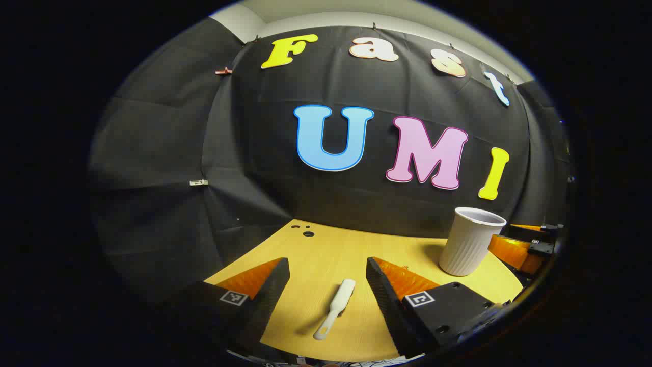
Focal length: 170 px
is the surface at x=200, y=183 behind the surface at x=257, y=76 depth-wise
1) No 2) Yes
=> 1)
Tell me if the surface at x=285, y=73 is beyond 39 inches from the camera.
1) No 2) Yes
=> 1)
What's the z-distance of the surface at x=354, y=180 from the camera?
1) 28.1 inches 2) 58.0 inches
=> 1)
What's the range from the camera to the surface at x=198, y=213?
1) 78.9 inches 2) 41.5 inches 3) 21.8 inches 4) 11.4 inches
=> 3)
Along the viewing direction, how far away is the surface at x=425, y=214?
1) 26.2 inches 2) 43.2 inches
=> 1)
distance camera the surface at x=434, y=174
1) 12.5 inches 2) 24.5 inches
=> 2)
